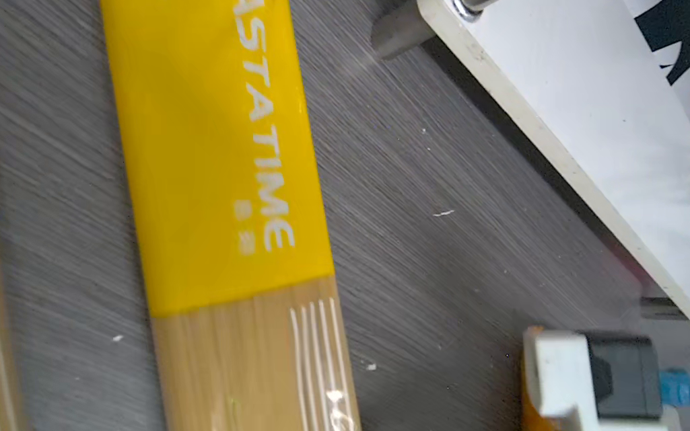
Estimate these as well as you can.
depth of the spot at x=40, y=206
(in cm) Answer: 16.6 cm
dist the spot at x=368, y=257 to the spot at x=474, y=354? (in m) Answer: 0.119 m
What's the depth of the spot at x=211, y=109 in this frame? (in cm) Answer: 19.3 cm
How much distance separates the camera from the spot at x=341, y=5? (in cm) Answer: 28.1 cm
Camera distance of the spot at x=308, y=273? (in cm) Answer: 21.1 cm
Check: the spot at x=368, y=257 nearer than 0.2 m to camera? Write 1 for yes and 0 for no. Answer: 0
